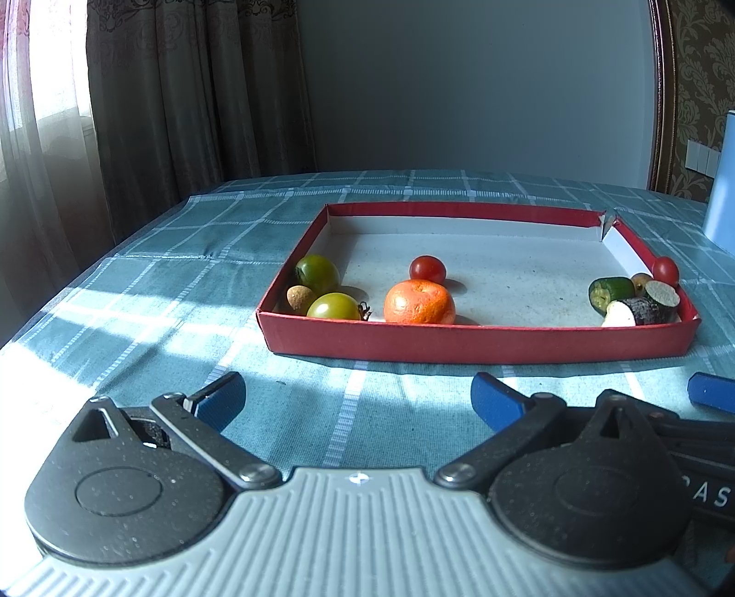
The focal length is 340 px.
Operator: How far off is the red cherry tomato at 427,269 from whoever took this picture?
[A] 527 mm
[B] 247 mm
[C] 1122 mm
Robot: B
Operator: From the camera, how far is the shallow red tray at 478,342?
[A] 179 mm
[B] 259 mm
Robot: A
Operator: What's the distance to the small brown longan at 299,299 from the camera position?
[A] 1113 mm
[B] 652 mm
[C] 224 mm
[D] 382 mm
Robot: C
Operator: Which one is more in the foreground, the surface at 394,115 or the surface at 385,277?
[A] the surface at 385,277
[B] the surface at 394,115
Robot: A
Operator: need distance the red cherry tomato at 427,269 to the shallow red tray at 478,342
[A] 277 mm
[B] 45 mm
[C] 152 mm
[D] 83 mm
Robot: D
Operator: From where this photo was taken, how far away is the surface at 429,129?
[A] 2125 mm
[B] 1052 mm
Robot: B
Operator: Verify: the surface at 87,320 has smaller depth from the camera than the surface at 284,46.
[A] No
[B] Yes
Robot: B
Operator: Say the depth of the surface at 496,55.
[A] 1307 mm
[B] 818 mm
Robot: B
